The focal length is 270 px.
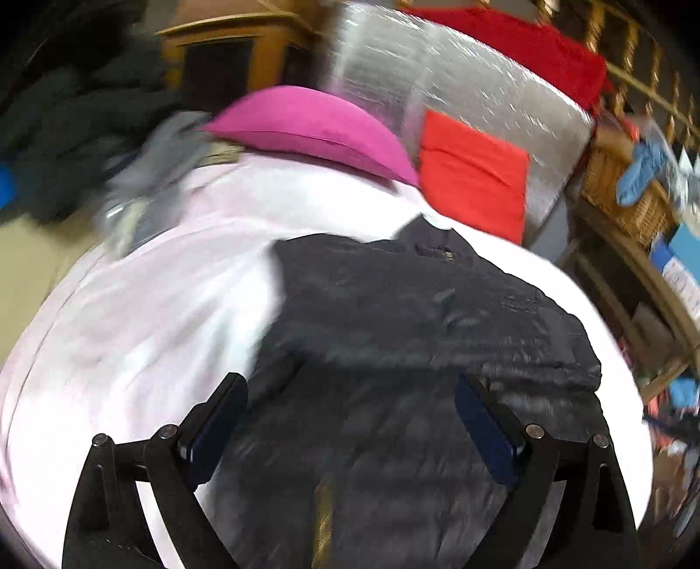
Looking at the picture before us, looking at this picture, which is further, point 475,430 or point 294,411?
point 294,411

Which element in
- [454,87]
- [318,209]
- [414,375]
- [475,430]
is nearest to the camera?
[475,430]

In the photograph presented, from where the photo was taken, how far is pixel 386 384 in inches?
9.03

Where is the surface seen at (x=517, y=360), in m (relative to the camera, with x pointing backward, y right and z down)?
(-0.276, 0.205, 0.071)

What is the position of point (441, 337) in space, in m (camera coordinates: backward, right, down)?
(-0.257, 0.092, 0.036)

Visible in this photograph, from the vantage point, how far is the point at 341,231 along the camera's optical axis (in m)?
0.469

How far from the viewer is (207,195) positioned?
43.0cm

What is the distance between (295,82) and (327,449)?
2.890 feet

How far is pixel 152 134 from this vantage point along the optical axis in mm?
302

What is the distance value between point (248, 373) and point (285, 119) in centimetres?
41.2

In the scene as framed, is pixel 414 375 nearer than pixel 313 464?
No

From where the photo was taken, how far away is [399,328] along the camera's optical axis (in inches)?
10.11

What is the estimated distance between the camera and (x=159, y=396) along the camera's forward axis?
0.186m

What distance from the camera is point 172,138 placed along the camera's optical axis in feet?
1.073

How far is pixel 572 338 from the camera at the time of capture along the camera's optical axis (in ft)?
1.122

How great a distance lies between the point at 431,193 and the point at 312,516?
0.725 metres

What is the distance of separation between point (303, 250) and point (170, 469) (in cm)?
30.1
